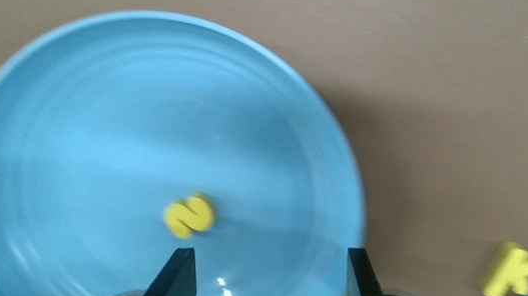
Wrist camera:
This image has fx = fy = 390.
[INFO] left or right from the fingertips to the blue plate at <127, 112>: Left
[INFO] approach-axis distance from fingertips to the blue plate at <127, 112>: 4 centimeters
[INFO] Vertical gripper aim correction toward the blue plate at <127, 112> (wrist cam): Up
